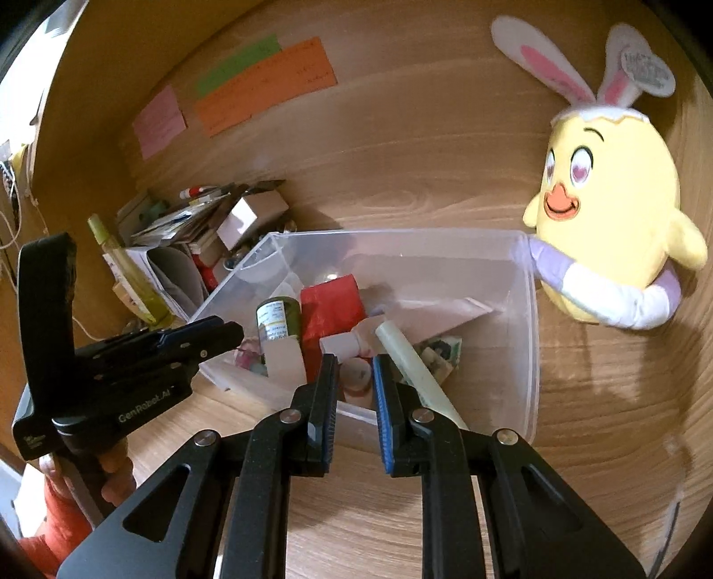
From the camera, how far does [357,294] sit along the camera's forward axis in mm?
247

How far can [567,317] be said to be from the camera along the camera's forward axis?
0.191m

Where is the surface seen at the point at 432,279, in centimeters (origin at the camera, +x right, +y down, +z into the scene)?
(7.6, -1.5, 24.7)

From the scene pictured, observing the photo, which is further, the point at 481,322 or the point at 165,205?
the point at 165,205

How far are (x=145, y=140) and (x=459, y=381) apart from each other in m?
0.582

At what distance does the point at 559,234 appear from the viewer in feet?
0.497

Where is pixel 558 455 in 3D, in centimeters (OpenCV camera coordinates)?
(13.6, 10.6, 12.0)

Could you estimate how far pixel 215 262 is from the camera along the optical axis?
1.128 ft

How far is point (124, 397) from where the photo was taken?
87 millimetres

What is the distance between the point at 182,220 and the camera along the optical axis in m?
0.284

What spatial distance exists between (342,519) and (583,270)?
22.1 centimetres

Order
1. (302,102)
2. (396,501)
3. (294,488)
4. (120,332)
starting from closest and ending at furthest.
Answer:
1. (396,501)
2. (294,488)
3. (302,102)
4. (120,332)

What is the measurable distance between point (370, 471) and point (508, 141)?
1.041 feet

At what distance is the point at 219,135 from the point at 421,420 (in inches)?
15.79

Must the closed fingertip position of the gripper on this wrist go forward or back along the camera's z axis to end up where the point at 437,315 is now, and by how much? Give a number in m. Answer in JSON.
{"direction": "forward", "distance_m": 0.094}

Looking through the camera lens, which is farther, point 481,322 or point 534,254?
point 481,322

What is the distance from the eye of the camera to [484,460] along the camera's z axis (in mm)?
62

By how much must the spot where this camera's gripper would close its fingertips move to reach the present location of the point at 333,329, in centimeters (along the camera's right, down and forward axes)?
(-1.5, -0.9, 9.2)

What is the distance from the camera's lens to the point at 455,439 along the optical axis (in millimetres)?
65

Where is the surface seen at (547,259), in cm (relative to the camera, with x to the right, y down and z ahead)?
(13.1, -2.4, 15.0)

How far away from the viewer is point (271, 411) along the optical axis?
21.7 cm

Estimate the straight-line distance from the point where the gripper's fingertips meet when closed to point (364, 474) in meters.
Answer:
0.090

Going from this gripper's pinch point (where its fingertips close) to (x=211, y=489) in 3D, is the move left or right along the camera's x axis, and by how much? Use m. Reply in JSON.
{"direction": "left", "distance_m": 0.036}

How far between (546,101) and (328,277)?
1.009 ft

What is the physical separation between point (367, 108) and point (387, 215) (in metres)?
0.134

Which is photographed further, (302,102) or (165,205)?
(165,205)

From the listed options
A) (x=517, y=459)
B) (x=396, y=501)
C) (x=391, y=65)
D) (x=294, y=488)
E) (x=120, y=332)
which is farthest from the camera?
(x=120, y=332)
